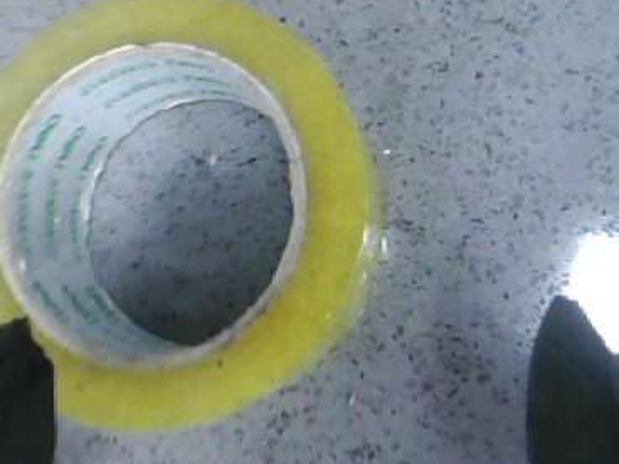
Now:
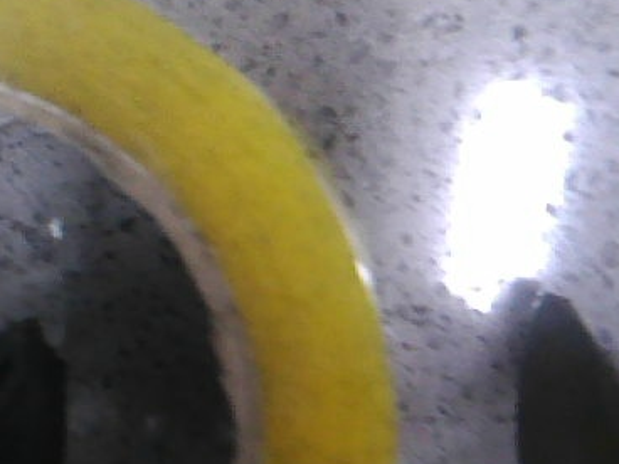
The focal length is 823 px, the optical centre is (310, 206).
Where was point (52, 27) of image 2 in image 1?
[240, 30]
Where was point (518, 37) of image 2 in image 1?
[478, 78]
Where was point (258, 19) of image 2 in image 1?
[337, 57]
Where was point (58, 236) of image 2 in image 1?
[212, 164]
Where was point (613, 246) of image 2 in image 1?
[520, 196]
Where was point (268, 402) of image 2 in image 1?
[310, 198]
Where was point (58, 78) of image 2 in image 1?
[239, 52]
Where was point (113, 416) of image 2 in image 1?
[229, 265]
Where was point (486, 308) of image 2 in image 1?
[445, 225]
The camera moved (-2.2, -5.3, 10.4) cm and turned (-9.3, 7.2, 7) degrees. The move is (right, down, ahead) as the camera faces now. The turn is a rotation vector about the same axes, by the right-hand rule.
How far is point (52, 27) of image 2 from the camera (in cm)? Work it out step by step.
In image 1: (240, 30)
Lens distortion: small
Without the rotation = (240, 30) rotated by (9.3, -7.2, -7) degrees = (97, -104)
Shift in y = -104 - 27 = -131 px
Pixels from centre = -104 - 206 = -310 px
Depth = (focal length * move down - pixels from centre * move ahead) / shift = (823 * (-5.3) - (-310) * 10.4) / (-131) = (-4361.9 - (-3224)) / (-131) = -1137.9 / (-131) = 8.7 cm
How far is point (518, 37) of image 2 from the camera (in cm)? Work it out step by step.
In image 1: (478, 78)
Lens distortion: small
Without the rotation = (478, 78) rotated by (9.3, -7.2, -7) degrees = (352, -74)
Shift in x = 352 - 518 = -166 px
Pixels from centre = 352 - 310 = 42 px
Depth = (focal length * move right - pixels from centre * move ahead) / shift = (823 * (-2.2) - 42 * 10.4) / (-166) = (-1810.6 - 436.8) / (-166) = -2247.4 / (-166) = 13.5 cm
